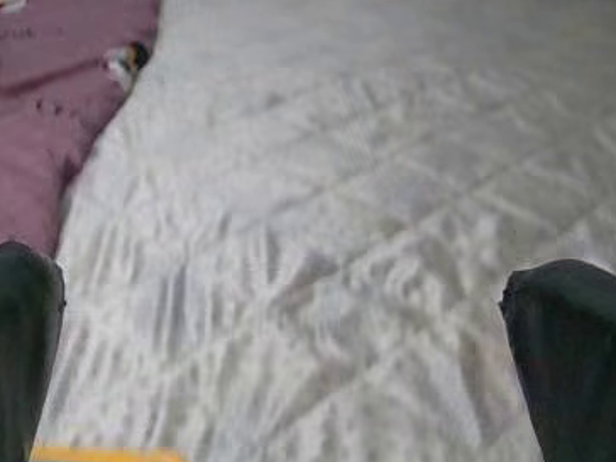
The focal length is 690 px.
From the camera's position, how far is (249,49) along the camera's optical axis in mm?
1013

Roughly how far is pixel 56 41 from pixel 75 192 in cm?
34.6

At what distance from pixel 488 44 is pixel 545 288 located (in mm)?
1083

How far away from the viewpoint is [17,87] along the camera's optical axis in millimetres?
769

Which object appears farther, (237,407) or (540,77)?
(540,77)

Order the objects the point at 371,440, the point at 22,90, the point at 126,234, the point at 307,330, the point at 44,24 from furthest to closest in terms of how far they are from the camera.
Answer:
the point at 44,24, the point at 22,90, the point at 126,234, the point at 307,330, the point at 371,440

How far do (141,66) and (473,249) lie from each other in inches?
20.97

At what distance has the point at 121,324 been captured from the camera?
507mm

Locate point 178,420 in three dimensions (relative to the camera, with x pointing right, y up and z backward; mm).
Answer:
(-84, -123, -437)

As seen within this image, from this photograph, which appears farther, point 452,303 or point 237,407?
point 452,303

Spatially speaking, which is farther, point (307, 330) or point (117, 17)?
point (117, 17)

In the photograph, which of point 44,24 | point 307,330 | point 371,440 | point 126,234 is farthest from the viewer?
point 44,24

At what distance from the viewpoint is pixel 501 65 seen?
1038mm

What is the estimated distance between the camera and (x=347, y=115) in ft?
2.78

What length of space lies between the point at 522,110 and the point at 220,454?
2.116ft

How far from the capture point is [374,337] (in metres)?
0.52

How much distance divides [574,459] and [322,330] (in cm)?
43.7

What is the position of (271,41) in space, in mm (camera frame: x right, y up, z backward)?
(-57, 287, -1054)

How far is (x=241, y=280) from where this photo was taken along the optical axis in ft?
1.85

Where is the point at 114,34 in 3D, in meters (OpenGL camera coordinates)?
(-0.267, 0.271, -0.935)

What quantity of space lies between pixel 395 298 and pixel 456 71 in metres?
0.53

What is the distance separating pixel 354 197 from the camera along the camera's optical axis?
0.69 m

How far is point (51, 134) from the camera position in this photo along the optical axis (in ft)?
2.27
